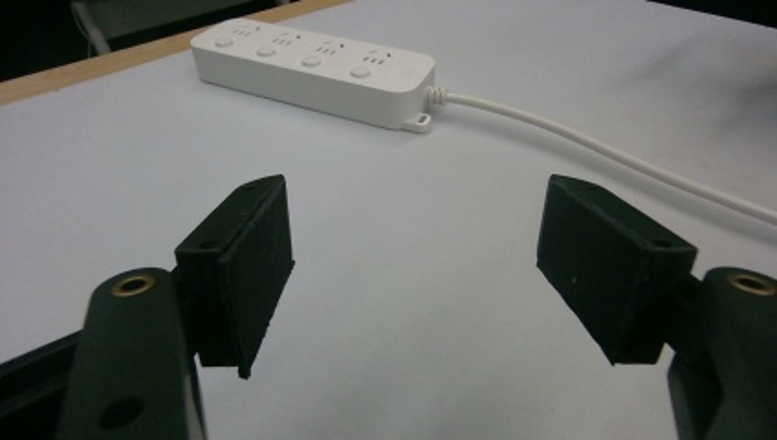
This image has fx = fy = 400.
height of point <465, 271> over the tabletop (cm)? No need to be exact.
0 cm
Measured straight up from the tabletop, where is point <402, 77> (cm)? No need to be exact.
3 cm
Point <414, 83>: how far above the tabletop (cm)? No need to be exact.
3 cm
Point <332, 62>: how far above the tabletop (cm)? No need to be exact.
3 cm
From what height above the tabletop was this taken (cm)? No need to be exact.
17 cm
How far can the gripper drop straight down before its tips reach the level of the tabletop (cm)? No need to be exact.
9 cm
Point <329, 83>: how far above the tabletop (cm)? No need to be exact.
3 cm
